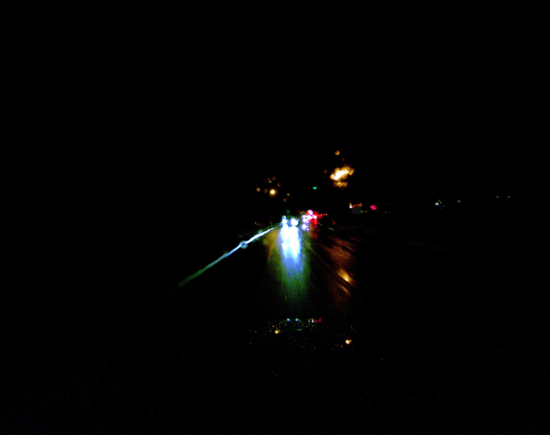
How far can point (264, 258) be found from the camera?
8103 millimetres

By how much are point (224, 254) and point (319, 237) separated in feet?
43.4

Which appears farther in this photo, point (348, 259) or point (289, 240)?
point (289, 240)

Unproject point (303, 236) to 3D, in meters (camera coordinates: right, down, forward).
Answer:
(3.25, 1.96, 23.00)

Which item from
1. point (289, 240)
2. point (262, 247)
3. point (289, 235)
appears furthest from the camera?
point (289, 235)

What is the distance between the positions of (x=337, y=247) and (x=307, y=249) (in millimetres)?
2173

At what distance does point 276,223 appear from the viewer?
131 ft

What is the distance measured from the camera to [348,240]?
16.3m

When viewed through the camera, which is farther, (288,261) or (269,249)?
(269,249)

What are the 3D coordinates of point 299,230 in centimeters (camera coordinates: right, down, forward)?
(395, 190, 3242)

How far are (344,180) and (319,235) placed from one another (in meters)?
6.94

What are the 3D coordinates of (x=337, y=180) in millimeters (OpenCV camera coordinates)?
(7101, -4494, 22181)

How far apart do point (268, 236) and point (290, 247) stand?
12.7ft

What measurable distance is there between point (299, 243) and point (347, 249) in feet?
16.4

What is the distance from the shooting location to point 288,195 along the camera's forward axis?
5486 centimetres

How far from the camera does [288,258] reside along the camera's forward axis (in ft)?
33.1

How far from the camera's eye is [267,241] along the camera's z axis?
13.9 meters

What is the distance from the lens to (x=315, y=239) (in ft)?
60.3

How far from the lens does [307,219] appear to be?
77.7 meters

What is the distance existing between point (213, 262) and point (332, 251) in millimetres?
7266

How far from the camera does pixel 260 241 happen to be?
14164mm

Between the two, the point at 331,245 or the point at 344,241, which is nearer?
the point at 331,245

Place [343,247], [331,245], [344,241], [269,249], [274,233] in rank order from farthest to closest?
[274,233]
[344,241]
[331,245]
[343,247]
[269,249]
